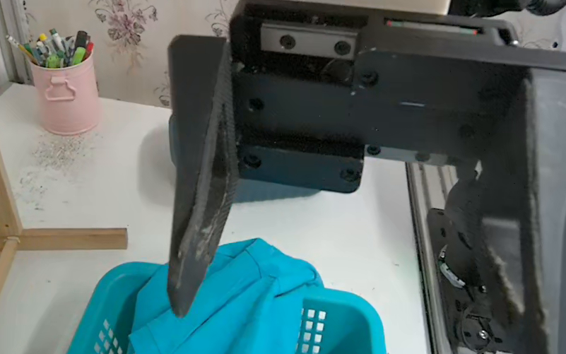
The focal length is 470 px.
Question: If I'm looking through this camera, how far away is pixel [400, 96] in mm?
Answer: 166

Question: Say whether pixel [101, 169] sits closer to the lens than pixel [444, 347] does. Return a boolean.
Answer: false

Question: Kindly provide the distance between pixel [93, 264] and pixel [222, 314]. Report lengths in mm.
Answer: 260

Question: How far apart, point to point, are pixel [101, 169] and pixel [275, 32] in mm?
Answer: 606

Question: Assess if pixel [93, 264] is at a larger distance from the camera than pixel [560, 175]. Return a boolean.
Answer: true

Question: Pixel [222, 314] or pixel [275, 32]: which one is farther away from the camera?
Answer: pixel [222, 314]

